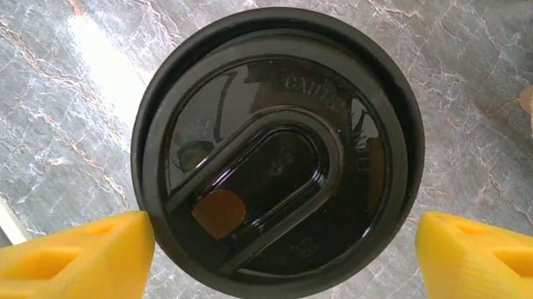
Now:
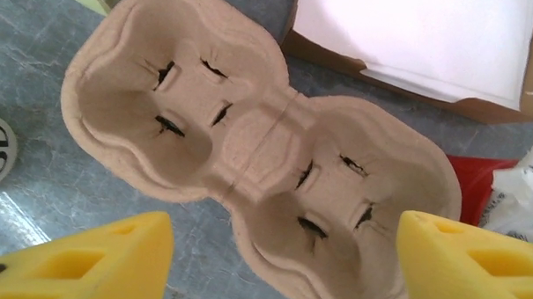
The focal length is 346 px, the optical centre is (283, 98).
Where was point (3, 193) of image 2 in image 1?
hidden
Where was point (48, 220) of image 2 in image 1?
hidden
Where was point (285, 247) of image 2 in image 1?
out of view
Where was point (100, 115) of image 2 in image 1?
out of view
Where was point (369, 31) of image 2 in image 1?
out of view
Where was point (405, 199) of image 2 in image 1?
out of view
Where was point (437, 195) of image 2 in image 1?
out of view
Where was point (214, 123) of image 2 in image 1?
out of view
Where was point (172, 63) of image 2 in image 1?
out of view
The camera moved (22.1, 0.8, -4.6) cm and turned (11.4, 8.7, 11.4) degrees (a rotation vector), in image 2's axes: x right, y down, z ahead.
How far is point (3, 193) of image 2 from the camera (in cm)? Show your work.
Match in image 1: hidden, so can't triangulate
Depth ≈ 25.4 cm
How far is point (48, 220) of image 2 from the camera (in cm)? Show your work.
Match in image 1: hidden, so can't triangulate
Depth ≈ 25.5 cm
